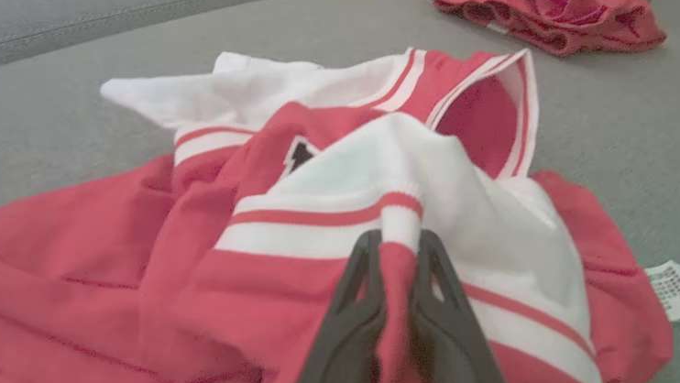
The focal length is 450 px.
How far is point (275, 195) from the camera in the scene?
122mm

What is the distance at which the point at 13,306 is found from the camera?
0.149 m

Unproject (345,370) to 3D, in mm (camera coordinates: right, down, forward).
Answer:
(1, 28, 68)

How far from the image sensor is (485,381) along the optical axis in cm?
6.3

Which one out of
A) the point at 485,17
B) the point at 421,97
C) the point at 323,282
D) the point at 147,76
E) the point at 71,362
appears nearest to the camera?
the point at 323,282

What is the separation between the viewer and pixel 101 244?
163 millimetres

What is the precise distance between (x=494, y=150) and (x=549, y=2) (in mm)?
207

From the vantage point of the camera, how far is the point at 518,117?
0.579 ft

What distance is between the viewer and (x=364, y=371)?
0.069 metres

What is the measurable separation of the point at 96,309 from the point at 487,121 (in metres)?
0.158

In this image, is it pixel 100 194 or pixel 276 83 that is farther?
pixel 276 83

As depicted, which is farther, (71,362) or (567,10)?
(567,10)

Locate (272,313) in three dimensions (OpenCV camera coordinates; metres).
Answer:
(-0.016, 0.029, 0.107)

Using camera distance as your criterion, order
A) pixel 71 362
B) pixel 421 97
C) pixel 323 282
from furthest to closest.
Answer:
pixel 421 97
pixel 71 362
pixel 323 282

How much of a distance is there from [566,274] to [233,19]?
13.00 inches

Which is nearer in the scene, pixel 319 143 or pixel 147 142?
pixel 319 143

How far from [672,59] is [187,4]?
498 mm

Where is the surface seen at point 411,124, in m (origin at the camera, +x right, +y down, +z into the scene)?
(0.018, -0.017, 0.111)

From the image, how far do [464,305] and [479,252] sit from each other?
3.0 centimetres

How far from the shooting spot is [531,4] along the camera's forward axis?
324 mm

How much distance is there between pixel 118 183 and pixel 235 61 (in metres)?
0.106

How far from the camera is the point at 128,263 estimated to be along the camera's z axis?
0.160m

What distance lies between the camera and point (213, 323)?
0.111 meters
